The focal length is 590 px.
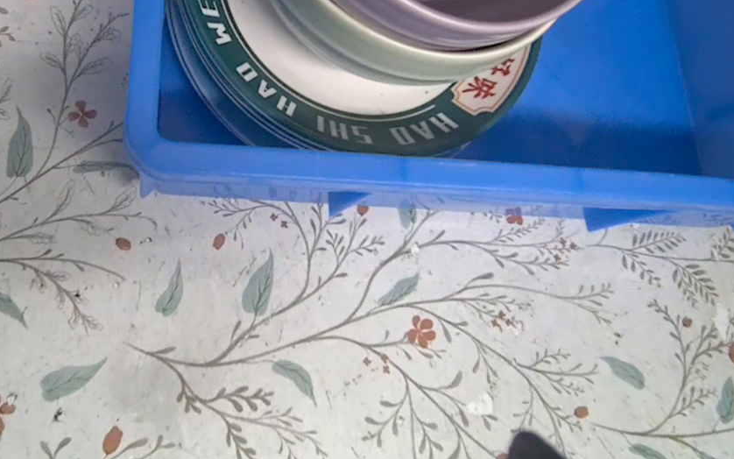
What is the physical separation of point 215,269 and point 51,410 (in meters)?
0.10

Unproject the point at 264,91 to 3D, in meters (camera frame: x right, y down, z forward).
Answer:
(-0.049, -0.061, 0.276)

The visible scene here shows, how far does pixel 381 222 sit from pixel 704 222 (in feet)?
0.66

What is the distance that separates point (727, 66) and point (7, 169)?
16.44 inches

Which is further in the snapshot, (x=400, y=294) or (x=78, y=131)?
(x=400, y=294)

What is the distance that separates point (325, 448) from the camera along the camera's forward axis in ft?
1.02

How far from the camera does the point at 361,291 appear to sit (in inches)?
13.01

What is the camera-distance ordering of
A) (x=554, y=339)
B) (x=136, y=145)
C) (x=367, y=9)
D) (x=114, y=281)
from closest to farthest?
(x=136, y=145) → (x=367, y=9) → (x=114, y=281) → (x=554, y=339)

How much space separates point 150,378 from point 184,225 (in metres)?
0.07

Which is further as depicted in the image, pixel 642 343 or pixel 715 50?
pixel 715 50

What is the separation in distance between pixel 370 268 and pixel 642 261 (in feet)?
0.54

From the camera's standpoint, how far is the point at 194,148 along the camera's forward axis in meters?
0.21

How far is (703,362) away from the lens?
40.4 centimetres

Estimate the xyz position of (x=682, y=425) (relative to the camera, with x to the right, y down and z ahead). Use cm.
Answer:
(15.9, 9.2, 39.0)

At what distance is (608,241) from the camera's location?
15.60 inches

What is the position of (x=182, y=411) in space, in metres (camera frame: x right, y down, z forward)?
(-0.089, 0.081, 0.285)

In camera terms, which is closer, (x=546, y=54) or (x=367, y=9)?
(x=367, y=9)

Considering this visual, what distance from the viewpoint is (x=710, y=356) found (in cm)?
40.6

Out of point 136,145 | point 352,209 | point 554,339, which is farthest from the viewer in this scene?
point 554,339

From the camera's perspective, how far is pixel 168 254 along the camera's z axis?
29.3 cm

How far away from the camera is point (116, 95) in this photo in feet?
0.96

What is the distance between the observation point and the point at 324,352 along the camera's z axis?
0.32m
